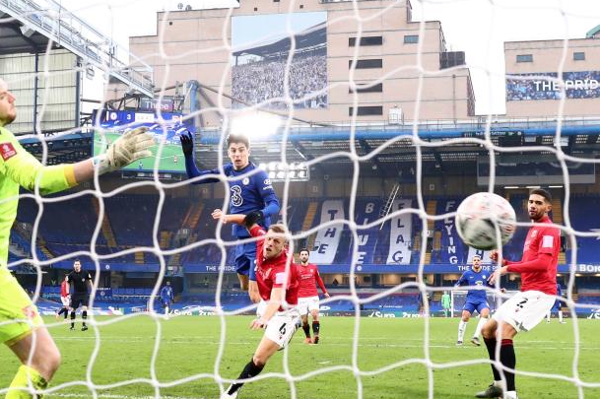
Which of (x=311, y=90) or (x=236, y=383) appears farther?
(x=311, y=90)

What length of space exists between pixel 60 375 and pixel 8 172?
5538 mm

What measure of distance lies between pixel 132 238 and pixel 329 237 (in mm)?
9718

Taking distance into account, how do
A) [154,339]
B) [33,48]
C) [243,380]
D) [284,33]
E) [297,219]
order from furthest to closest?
[297,219], [33,48], [154,339], [243,380], [284,33]

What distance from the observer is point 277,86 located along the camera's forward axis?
41969 mm

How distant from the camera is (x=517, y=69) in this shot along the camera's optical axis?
45.4 meters

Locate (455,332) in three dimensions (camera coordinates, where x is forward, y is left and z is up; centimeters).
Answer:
(1803, -356, -305)

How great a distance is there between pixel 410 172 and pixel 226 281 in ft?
33.7

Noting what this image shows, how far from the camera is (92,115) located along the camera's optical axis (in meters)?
33.6

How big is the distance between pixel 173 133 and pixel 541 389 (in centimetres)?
434

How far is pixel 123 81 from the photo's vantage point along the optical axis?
3241 centimetres

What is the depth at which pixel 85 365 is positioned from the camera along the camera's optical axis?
393 inches

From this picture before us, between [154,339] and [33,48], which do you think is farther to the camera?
[33,48]

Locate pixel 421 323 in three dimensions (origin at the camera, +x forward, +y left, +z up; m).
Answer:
(22.55, -3.47, -3.56)

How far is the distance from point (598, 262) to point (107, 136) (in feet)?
70.4

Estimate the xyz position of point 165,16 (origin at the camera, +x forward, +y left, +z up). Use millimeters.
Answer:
(5549, 960, 1303)

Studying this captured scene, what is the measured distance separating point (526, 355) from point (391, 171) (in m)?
27.1

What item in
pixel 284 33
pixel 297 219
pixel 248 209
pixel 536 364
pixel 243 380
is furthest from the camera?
pixel 297 219

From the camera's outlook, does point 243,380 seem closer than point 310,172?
Yes

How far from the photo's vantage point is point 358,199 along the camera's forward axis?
1590 inches

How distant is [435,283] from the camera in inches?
1366

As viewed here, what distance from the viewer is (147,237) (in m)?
37.7

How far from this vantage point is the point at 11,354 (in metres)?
10.6
